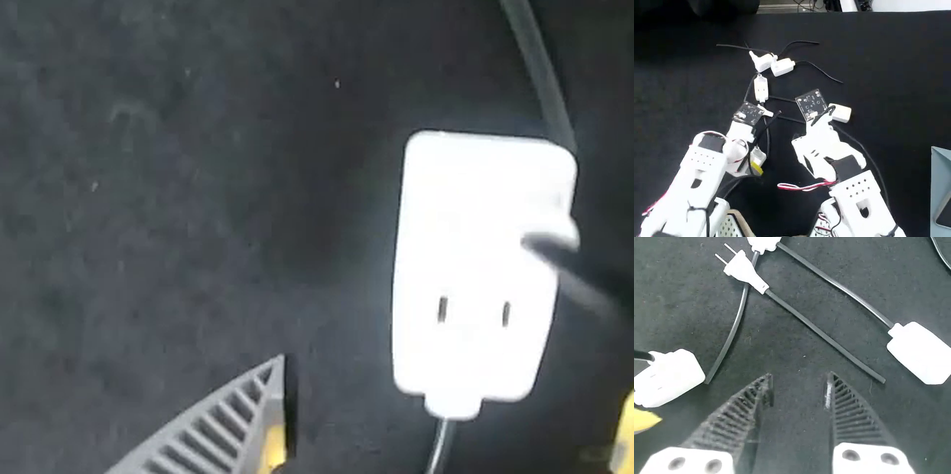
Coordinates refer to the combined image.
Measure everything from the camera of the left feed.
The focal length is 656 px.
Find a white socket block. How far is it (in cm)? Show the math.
Pixel: (480, 277)
Endpoints: (395, 270), (556, 284)
Apparent size = sqrt((556 - 395)**2 + (284 - 270)**2) = 162 px
Real size ~ 3.0 cm
Distance from the camera = focal length * real size / apparent size = 656 * 3.0 / 162 = 12.1 cm
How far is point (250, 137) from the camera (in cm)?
13.6
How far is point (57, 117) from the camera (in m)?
0.136
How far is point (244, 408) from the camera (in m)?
0.112
